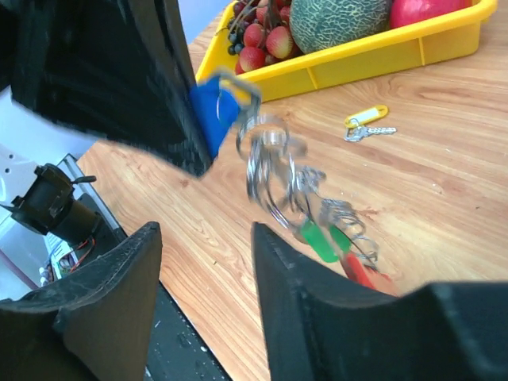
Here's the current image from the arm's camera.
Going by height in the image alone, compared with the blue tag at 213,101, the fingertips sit lower.
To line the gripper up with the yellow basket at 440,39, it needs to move 25 centimeters right.
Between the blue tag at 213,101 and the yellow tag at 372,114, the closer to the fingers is the blue tag.
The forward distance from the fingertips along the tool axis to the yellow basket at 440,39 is 27 centimeters.
